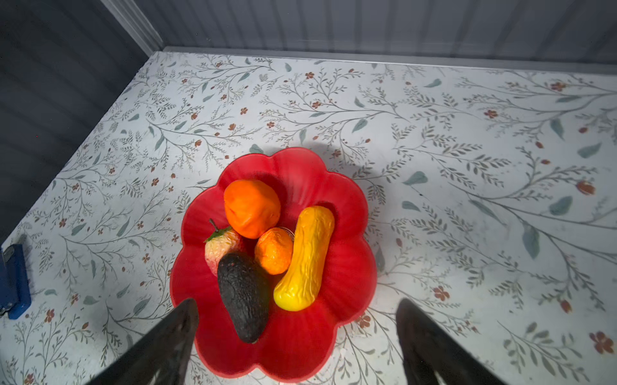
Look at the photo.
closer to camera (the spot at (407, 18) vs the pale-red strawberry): The pale-red strawberry.
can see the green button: No.
